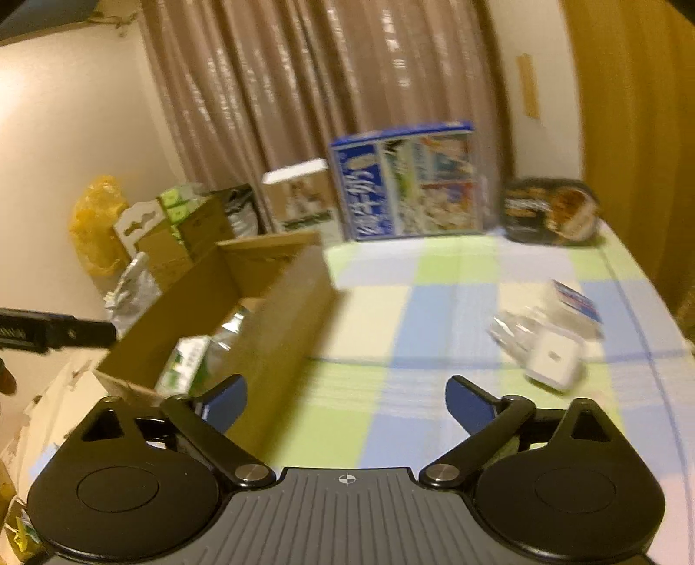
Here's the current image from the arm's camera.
What distance is there between the spot at pixel (214, 136) and the white square case at (552, 359)?
a. 90.2 cm
b. 187.2 cm

b. 187.2 cm

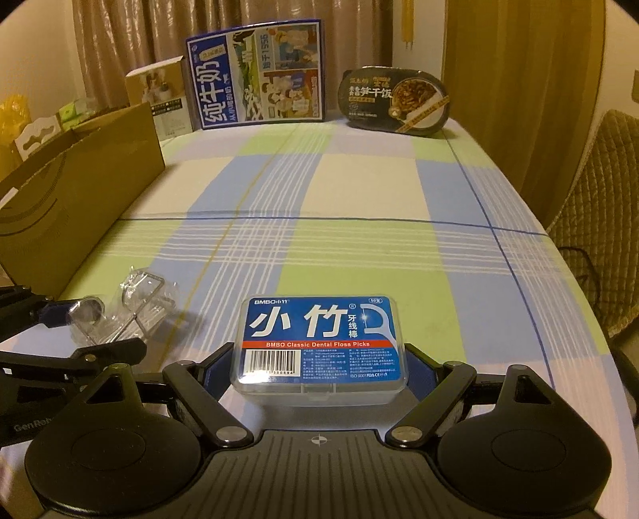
What distance is there between the floss box at (320, 343) and the spot at pixel (522, 270)?
a. 2.7 cm
b. 24.8 cm
c. 5.6 cm
d. 11.8 cm

b. 24.8 cm

